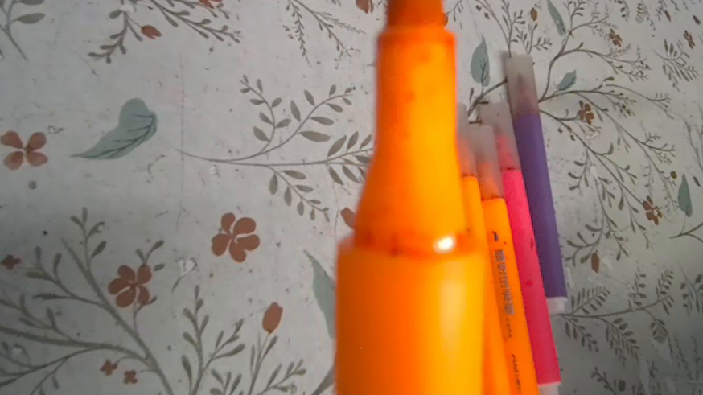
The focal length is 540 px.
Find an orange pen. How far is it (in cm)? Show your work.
Location: (408, 306)
Edge pixels: (337, 296), (480, 298)
Apparent size = √((480 - 337)² + (298 - 296)²) = 143 px
Physical size ≈ 1.4 cm
Distance = focal length · physical size / apparent size = 540 · 1.4 / 143 = 5.3 cm
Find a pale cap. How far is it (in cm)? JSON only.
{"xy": [520, 81], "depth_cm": 30.3}
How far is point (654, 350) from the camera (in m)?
0.307
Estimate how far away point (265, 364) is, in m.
0.183
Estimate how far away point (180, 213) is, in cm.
18.3
